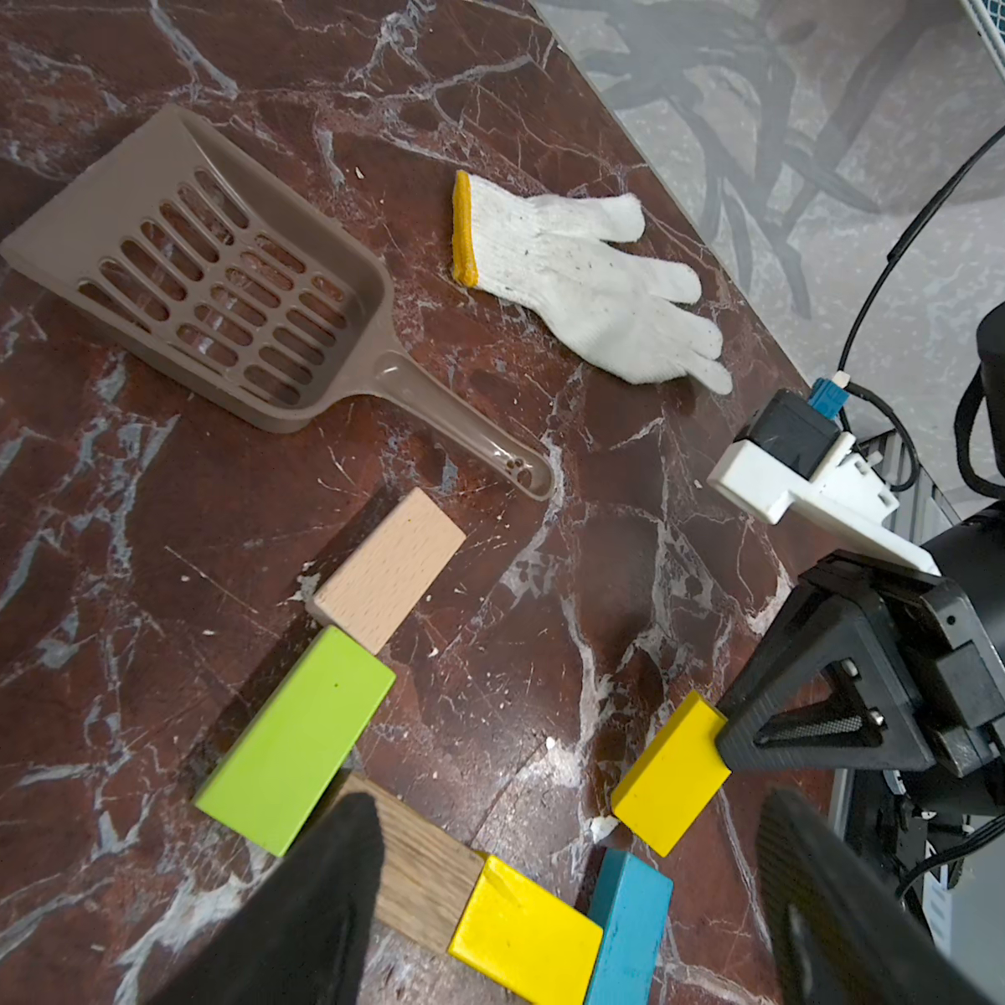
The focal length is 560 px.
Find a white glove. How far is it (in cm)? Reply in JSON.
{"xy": [532, 253], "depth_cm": 32.7}
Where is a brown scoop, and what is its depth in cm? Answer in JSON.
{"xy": [230, 284], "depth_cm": 22.5}
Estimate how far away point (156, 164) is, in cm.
20.5
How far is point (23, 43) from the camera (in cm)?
20.9
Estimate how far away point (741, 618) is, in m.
0.35
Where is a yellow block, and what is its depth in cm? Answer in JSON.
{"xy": [526, 940], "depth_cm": 20.4}
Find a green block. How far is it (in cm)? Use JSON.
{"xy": [264, 790], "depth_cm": 17.2}
